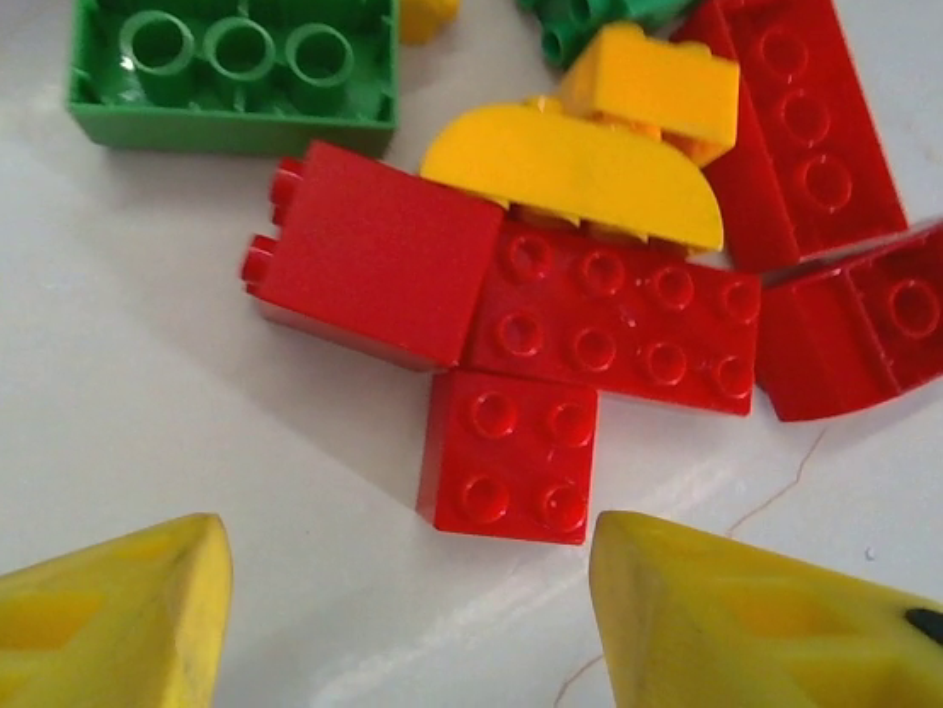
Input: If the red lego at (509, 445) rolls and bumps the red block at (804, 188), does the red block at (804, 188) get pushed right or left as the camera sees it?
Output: right
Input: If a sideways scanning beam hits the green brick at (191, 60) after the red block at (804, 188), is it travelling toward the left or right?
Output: left
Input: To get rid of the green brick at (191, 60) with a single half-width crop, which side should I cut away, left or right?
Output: left
